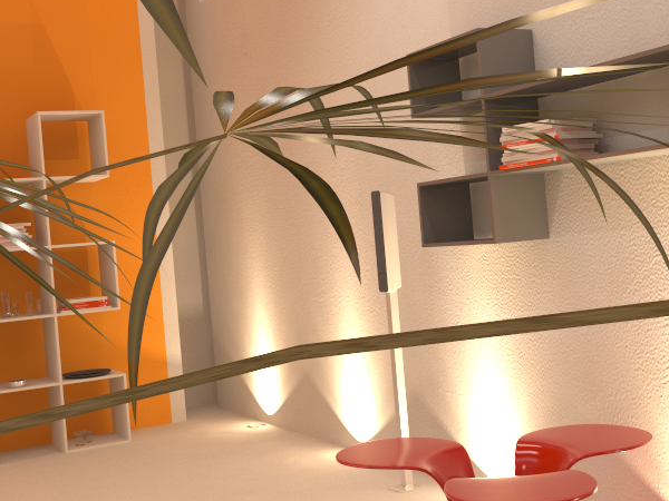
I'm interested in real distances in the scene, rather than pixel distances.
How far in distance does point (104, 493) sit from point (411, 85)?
2413 mm

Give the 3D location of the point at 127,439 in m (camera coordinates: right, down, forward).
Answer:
(-1.24, 1.13, 5.94)

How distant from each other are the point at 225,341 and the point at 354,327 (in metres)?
1.82

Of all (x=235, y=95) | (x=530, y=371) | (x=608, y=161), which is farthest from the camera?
(x=235, y=95)

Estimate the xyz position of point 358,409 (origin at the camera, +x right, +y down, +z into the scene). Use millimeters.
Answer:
(124, 823, 5144)

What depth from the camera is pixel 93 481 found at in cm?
498

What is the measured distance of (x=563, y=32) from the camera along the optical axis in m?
3.56

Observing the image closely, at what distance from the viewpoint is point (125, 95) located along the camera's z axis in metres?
6.37

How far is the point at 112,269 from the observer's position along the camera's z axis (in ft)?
19.5

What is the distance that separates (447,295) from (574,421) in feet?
2.90

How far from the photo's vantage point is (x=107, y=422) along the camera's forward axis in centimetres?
626

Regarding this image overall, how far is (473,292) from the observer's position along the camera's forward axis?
4.17m

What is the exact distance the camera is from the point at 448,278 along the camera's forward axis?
432 cm

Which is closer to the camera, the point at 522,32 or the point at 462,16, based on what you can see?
the point at 522,32

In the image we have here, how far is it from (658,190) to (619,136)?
25 centimetres

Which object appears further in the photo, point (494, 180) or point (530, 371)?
point (530, 371)

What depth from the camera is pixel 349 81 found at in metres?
1.05

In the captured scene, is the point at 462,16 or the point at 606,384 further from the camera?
the point at 462,16

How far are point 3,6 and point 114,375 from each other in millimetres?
2367

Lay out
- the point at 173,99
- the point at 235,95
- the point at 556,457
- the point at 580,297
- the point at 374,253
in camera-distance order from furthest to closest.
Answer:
the point at 173,99, the point at 235,95, the point at 374,253, the point at 580,297, the point at 556,457

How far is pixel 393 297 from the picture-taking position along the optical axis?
4.35 meters

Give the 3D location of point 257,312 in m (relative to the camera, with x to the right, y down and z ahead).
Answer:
(-0.49, 0.39, 6.21)

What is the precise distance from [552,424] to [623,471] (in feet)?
1.24
